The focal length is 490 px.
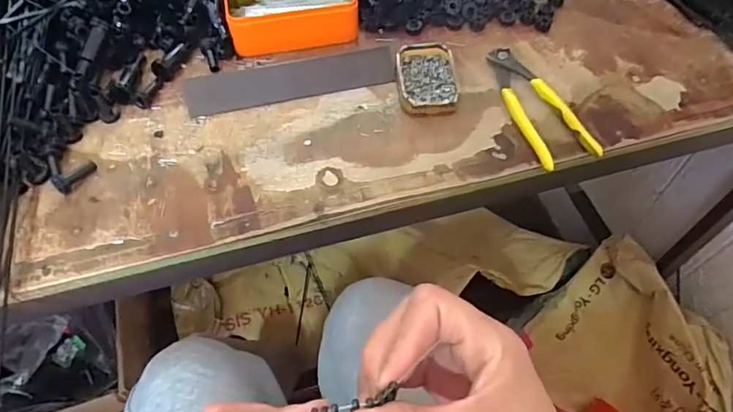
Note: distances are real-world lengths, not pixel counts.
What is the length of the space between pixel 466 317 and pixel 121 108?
0.440m

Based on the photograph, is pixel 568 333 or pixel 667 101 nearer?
pixel 667 101

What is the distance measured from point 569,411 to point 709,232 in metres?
0.449

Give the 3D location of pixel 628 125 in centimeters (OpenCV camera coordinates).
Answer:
(25.8, -8.0, 48.7)

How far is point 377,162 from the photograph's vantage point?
47.5cm

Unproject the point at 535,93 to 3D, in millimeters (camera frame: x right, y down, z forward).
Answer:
(174, -115, 506)

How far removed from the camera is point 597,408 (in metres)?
0.947

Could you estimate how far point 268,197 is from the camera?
452 millimetres

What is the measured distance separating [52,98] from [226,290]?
71.9 centimetres

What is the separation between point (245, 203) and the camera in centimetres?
44.9

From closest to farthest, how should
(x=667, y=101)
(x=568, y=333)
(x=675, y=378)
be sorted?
(x=667, y=101)
(x=675, y=378)
(x=568, y=333)

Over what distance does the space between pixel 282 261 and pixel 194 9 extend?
728mm

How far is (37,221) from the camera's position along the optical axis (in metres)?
0.439

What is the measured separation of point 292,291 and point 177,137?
2.363 ft

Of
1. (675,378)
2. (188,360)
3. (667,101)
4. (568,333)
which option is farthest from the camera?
(568,333)

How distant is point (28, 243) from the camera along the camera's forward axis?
0.425 meters

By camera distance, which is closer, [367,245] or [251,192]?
[251,192]

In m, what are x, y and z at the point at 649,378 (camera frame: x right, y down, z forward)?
(0.506, 0.309, 0.881)

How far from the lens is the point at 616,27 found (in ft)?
1.836

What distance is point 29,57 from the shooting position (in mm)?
494

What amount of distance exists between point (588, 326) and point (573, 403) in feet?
0.579

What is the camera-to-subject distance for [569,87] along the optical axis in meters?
0.520

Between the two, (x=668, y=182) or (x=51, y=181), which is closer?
(x=51, y=181)
